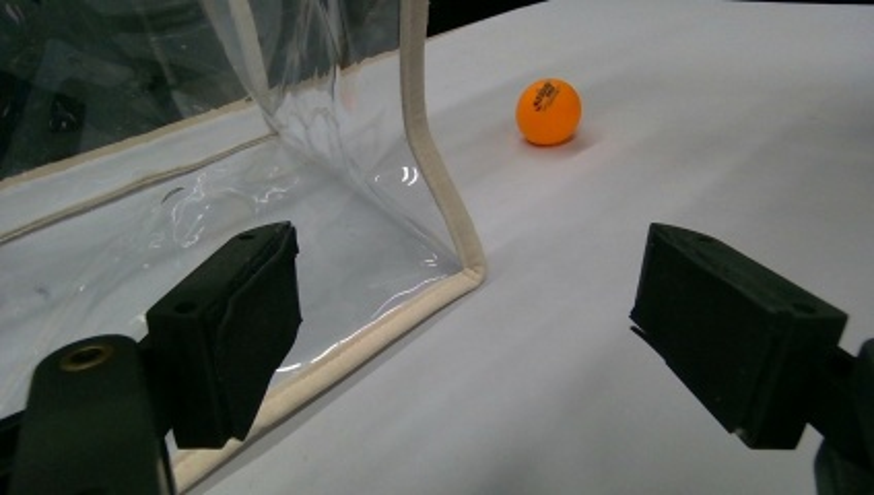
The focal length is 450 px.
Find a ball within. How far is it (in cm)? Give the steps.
Pixel: (551, 104)
Edge pixels: (516, 112), (582, 112)
Size in the image = 582 - 516 = 66 px
Physical size ~ 4.0 cm
Distance from the camera = focal length * physical size / size in the image = 450 * 4.0 / 66 = 27.3 cm
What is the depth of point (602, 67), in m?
0.396
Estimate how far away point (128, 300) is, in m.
0.217
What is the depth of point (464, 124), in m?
0.332
